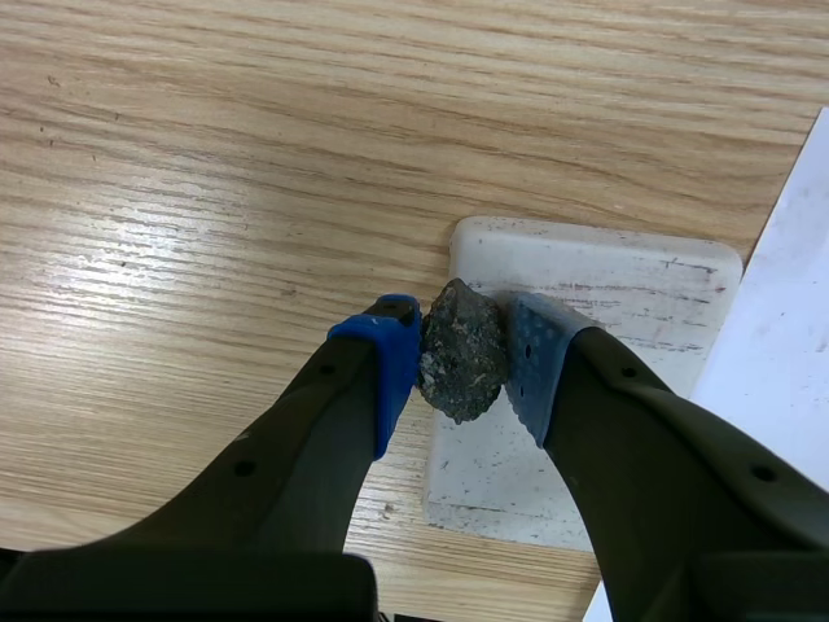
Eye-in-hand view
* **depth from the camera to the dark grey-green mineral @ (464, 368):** 128 mm.
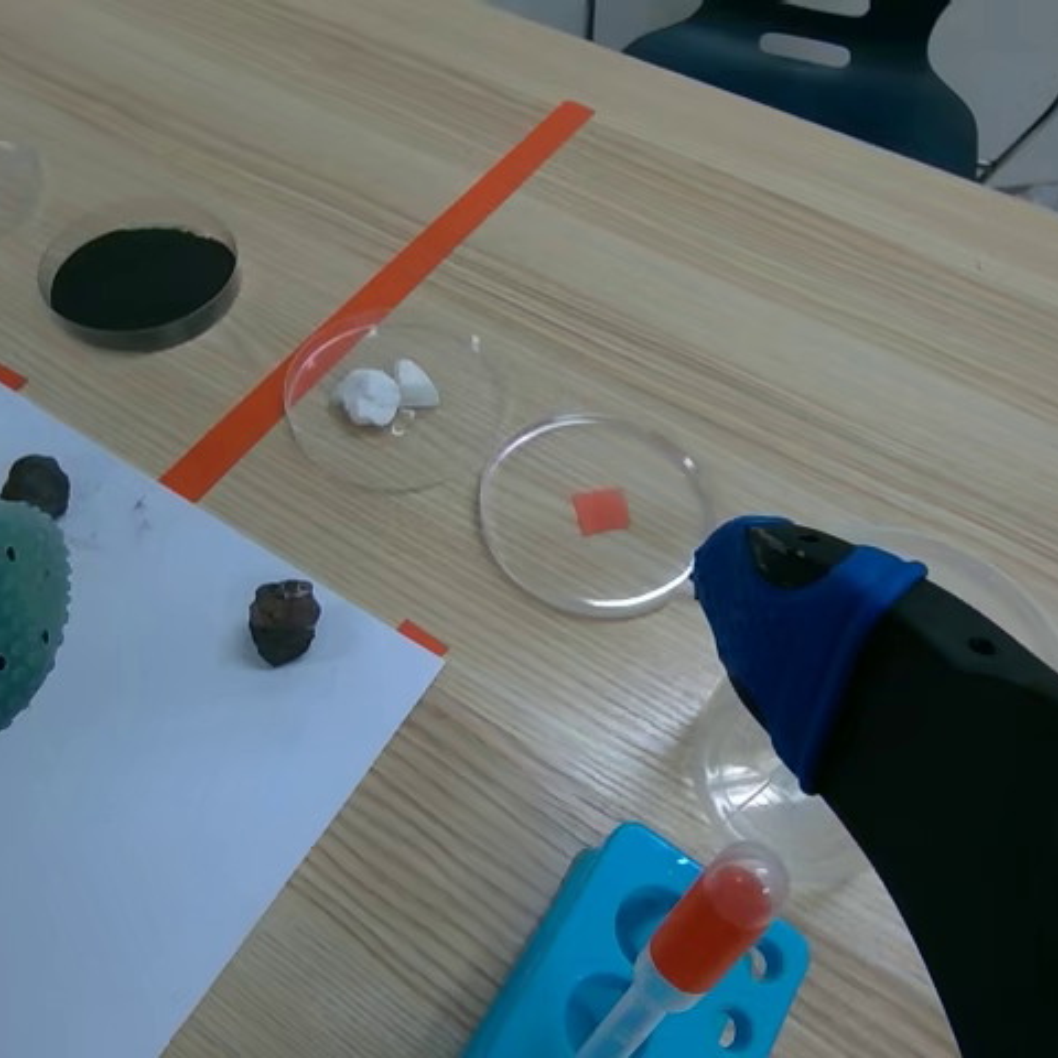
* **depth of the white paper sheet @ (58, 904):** 255 mm.
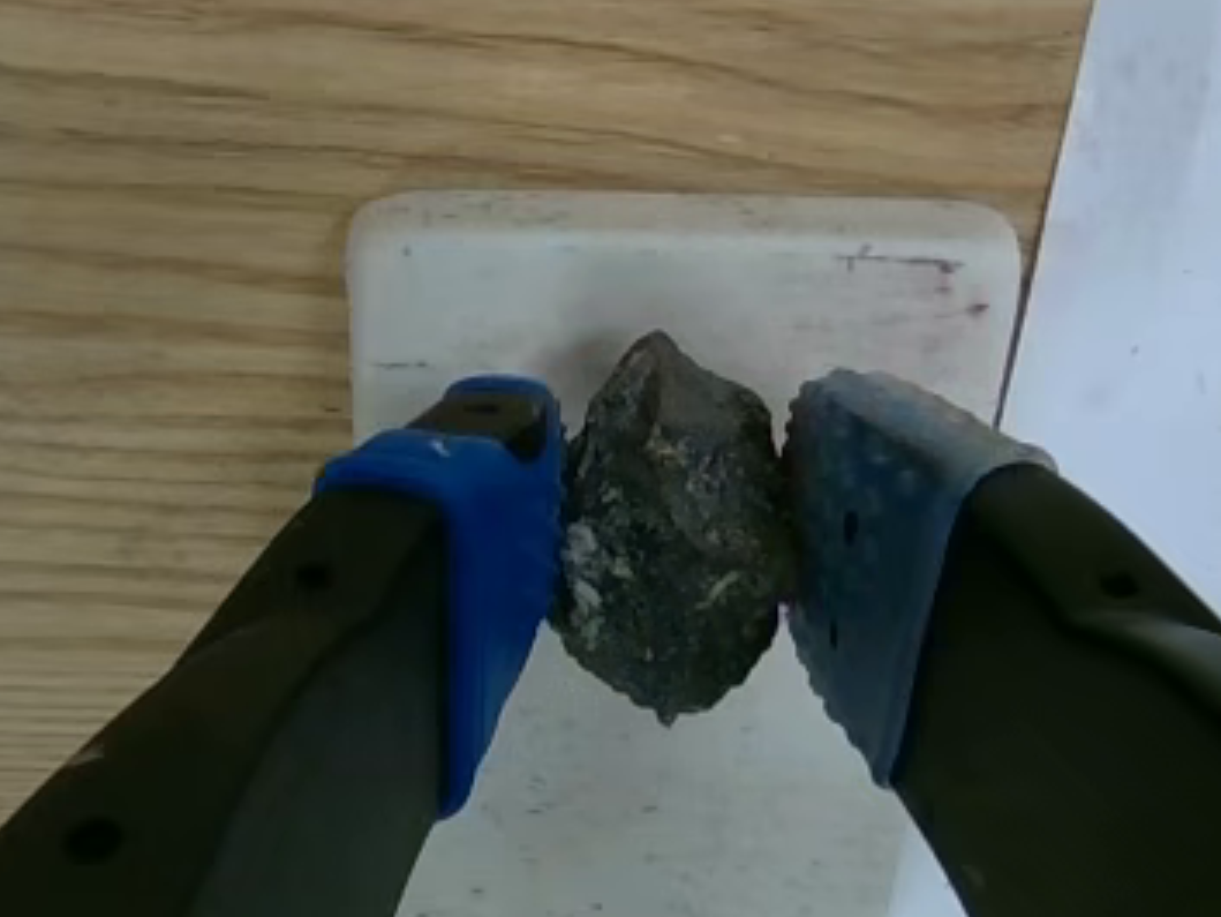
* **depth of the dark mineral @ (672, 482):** 127 mm.
